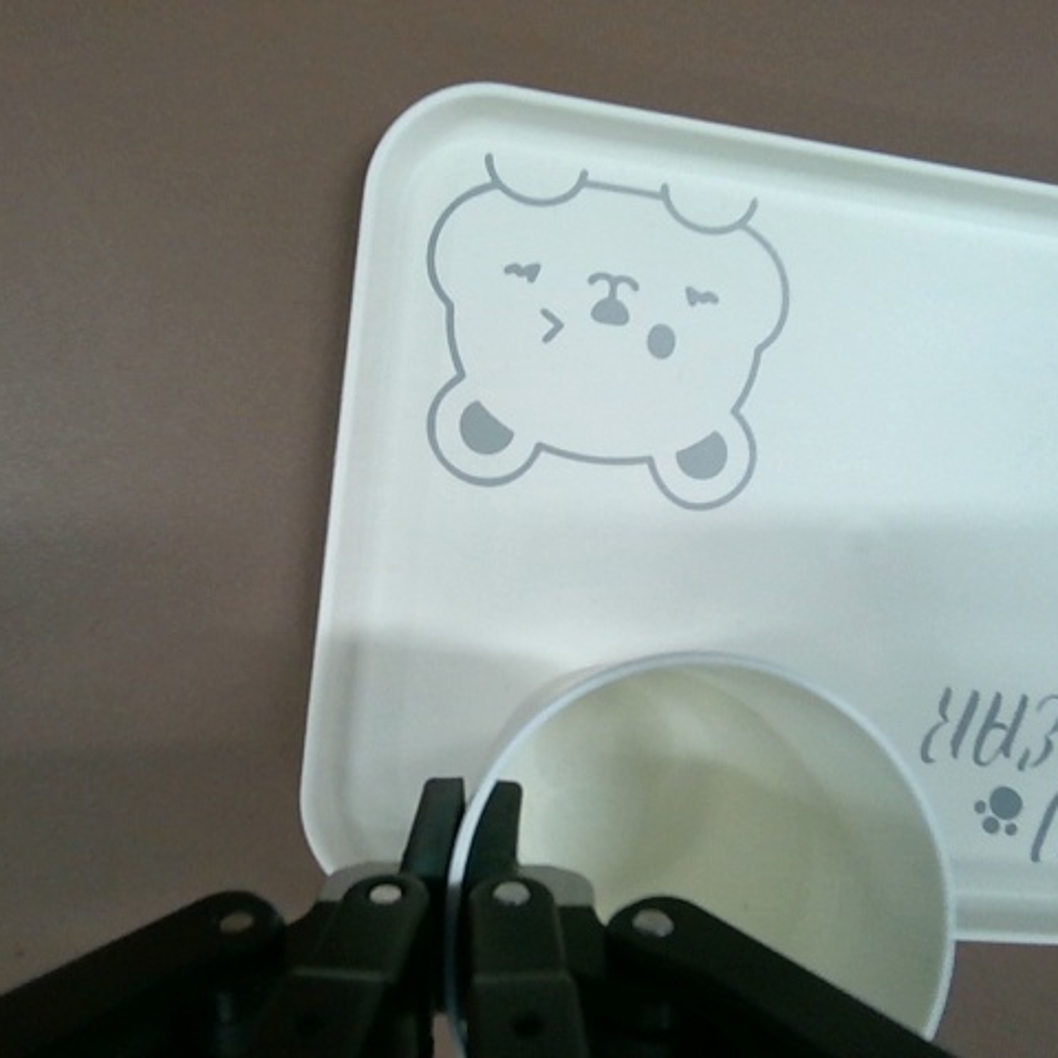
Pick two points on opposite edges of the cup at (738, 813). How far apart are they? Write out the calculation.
Real span ≈ 8.1 cm
Opposite edges: (506, 738), (948, 882)
Apparent span = sqrt((948 - 506)^2 + (882 - 738)^2) = 465 px
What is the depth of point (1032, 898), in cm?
26.1
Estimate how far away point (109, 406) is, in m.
0.225
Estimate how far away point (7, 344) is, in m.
0.222
